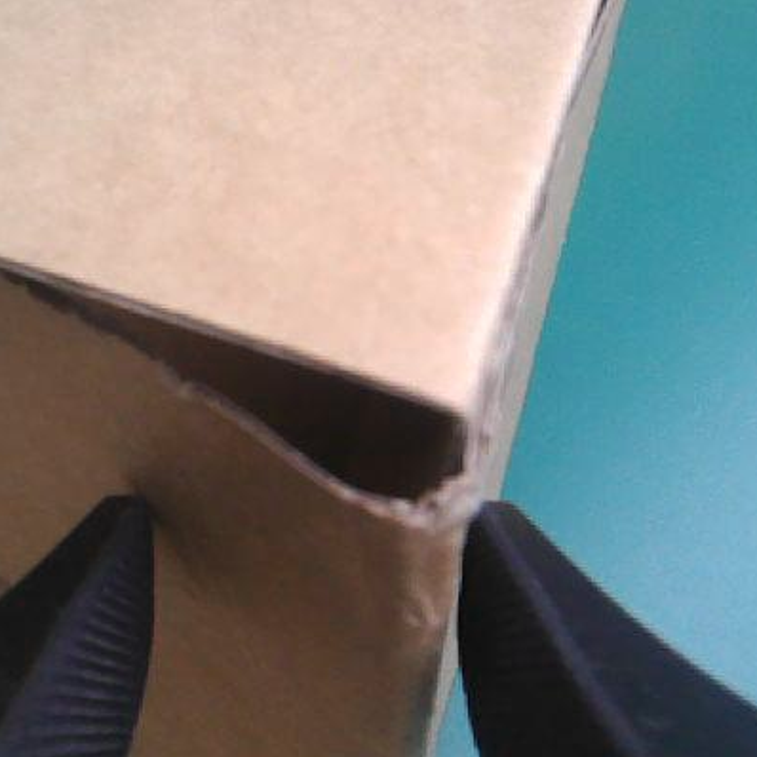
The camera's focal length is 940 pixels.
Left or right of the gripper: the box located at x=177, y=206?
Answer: left
